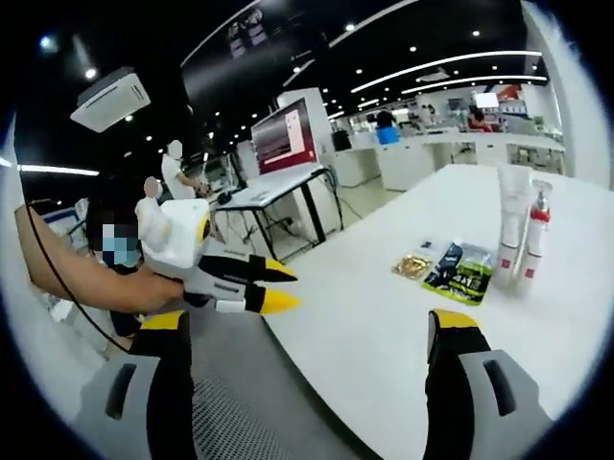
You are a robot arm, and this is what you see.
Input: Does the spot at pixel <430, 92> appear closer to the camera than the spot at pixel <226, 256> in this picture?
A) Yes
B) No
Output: B
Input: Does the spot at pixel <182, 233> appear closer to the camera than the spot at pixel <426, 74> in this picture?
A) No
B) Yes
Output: B
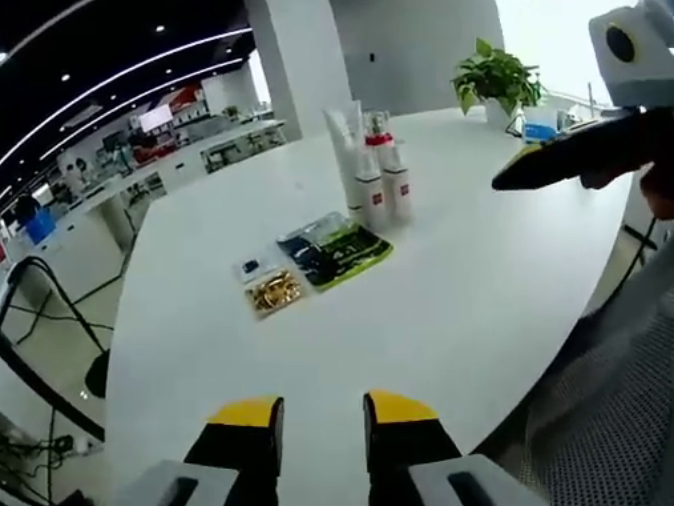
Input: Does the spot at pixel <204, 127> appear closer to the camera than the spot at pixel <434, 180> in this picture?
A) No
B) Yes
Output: A
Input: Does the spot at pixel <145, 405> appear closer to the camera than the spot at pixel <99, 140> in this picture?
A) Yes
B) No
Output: A
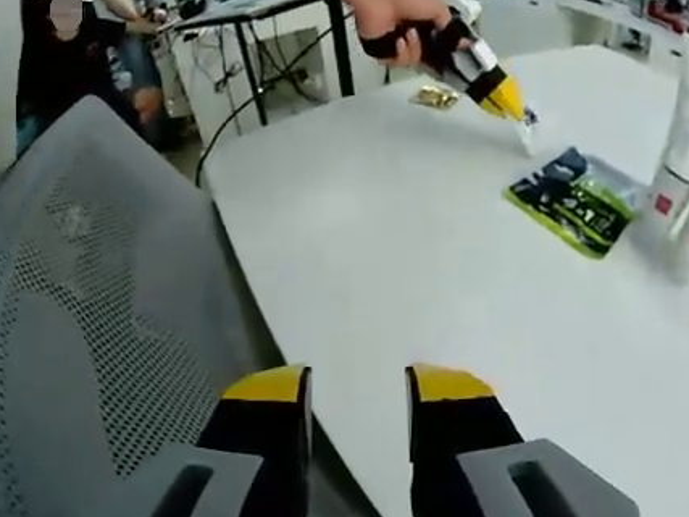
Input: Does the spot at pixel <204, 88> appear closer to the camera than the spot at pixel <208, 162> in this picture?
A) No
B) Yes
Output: A
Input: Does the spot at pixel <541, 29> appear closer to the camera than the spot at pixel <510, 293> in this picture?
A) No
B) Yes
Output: A
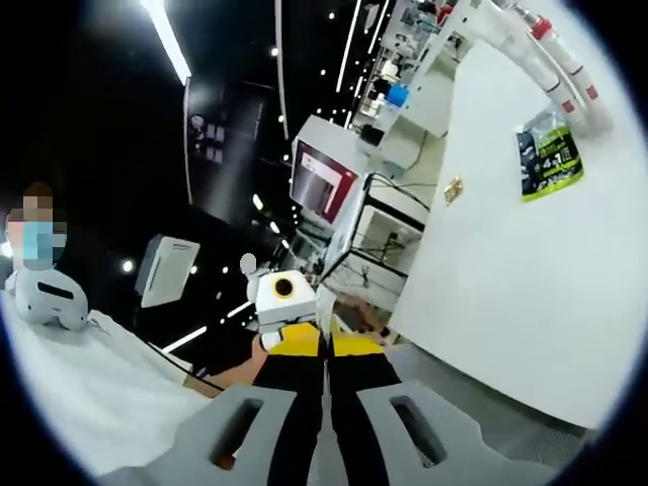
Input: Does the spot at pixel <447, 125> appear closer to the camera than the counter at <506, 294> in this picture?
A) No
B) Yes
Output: A
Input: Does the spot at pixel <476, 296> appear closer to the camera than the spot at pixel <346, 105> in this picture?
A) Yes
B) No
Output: A
